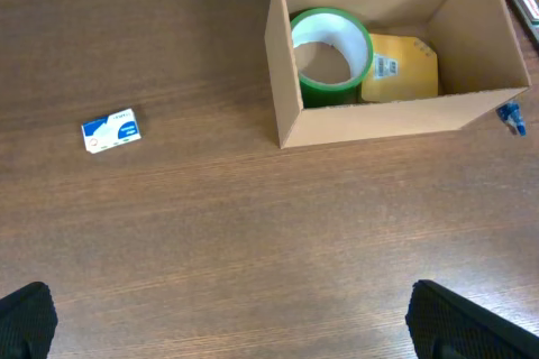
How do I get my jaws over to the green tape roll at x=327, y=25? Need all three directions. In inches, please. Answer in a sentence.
Using the gripper's own axes, the move from the fingertips to the green tape roll at x=327, y=25 is 3.6 in right, 1.7 in up and 13.0 in forward.
